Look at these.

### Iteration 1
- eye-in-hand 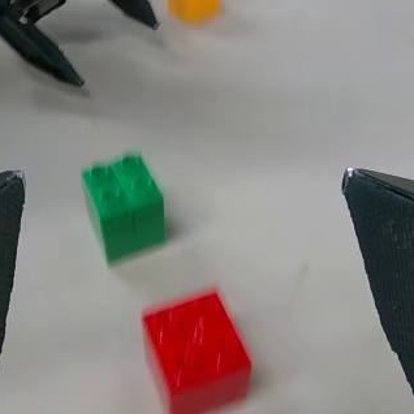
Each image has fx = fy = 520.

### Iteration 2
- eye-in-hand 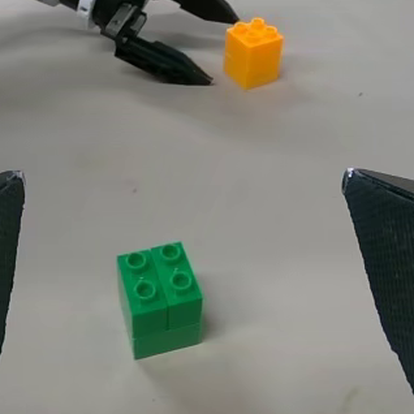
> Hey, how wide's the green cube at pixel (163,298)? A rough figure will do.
The real width of the green cube at pixel (163,298) is roughly 3 cm.
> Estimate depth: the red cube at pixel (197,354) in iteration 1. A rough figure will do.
Seen from the camera, the red cube at pixel (197,354) in iteration 1 lies at a depth of 18 cm.
